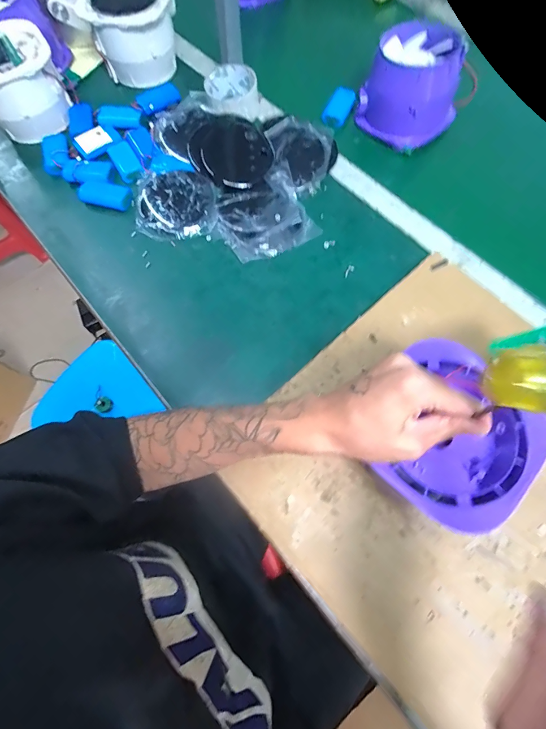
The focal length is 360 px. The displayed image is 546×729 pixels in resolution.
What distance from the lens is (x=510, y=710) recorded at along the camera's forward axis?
161 mm

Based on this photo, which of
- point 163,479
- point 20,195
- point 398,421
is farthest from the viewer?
point 20,195

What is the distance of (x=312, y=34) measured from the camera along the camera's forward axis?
827 mm

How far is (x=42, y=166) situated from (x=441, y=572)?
28.59 inches

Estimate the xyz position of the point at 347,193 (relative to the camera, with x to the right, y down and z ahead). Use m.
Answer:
(0.112, -0.255, 0.535)

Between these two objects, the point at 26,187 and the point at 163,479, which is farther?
the point at 26,187

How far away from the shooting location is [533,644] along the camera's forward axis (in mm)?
172

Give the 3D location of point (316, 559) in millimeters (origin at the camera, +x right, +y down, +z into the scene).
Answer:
(43, 190, 349)

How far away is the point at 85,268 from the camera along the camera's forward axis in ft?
1.576

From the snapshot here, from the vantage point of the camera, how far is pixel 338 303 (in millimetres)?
458

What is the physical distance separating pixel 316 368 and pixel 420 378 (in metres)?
0.188

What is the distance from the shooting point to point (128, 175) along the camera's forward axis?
53.5cm

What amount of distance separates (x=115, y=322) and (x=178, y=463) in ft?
0.762

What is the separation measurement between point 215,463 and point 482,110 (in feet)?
2.275

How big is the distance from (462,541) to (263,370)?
269 millimetres

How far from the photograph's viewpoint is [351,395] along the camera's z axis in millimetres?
261

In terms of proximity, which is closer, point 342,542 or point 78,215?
point 342,542

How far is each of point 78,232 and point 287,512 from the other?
471mm

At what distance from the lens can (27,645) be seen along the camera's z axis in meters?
0.168

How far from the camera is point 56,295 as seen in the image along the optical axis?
4.409 feet

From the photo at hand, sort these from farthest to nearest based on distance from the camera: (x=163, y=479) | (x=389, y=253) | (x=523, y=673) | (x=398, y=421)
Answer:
(x=389, y=253)
(x=163, y=479)
(x=398, y=421)
(x=523, y=673)

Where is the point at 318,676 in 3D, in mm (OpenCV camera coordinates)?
(59, 406, 466)

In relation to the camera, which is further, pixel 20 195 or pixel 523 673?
pixel 20 195
